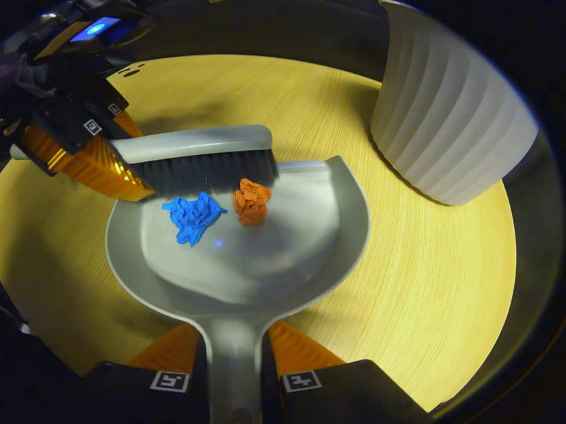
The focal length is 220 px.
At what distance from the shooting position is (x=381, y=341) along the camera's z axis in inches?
5.64

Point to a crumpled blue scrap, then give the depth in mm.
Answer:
[194, 216], 163 mm

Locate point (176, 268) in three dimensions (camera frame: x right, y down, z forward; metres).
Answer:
(-0.079, 0.048, 0.144)

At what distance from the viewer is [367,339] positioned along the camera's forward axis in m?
0.144

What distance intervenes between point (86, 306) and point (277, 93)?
41.3 cm

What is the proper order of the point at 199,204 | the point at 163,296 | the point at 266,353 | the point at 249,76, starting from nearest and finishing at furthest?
the point at 266,353, the point at 163,296, the point at 199,204, the point at 249,76

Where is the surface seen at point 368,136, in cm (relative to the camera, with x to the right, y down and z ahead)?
(11.9, -11.3, 26.4)

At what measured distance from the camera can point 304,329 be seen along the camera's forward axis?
0.147 m

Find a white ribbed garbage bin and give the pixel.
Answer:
(445,115)

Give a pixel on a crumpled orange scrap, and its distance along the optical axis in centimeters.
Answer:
[251,200], 16.7 centimeters

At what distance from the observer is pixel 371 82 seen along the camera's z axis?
1.227 feet

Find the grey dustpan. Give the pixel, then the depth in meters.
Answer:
[266,259], 0.158 meters

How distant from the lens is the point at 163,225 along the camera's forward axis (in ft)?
0.525

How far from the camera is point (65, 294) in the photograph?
5.04 inches

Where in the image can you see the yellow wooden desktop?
(430, 279)

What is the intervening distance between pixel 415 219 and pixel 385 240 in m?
0.054

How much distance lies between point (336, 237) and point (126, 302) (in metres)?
0.189

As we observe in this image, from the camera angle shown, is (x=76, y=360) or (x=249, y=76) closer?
(x=76, y=360)

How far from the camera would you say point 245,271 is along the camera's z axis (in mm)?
152

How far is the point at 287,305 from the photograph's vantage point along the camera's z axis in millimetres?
123

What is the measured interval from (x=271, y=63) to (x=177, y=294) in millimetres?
512

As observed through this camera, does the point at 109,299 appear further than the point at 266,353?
Yes
